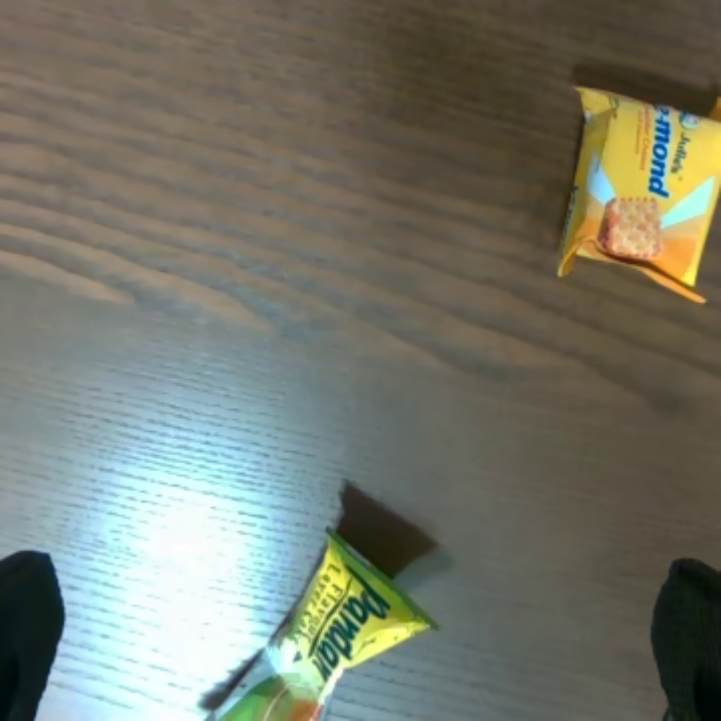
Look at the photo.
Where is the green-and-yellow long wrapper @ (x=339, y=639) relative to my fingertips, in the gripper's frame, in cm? Left by 0.5 cm; down by 13.3 cm; forward by 10.6 cm.
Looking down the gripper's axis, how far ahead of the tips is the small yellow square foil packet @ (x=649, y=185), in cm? Approximately 16.9 cm.
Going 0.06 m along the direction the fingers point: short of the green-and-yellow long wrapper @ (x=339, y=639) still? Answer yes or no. Yes.
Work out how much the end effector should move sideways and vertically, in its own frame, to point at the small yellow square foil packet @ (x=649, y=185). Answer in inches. Right by 4.3 in; up by 1.0 in.
